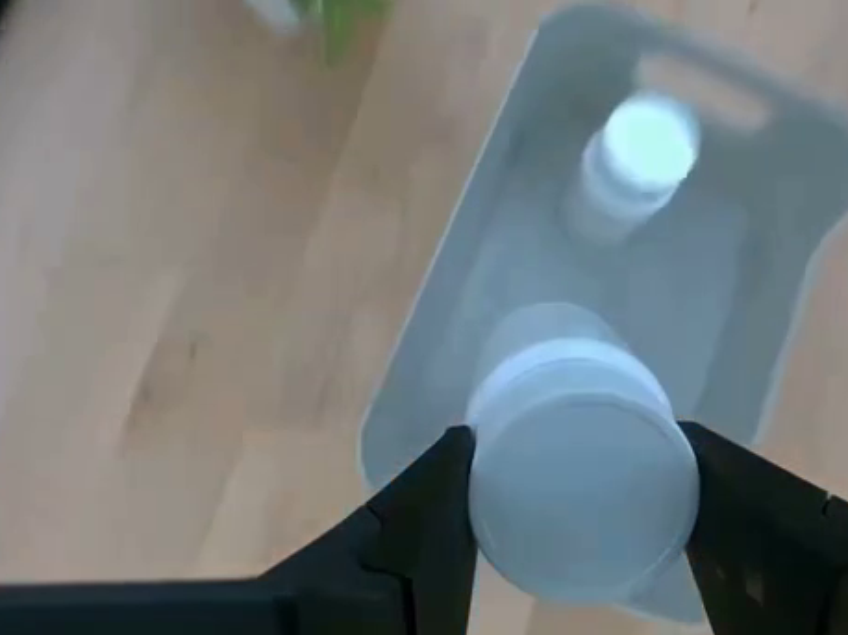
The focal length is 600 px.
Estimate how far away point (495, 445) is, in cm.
9.1
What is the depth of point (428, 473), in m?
0.084
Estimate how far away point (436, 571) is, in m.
0.070
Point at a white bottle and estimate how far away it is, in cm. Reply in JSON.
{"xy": [643, 150], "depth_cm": 21.0}
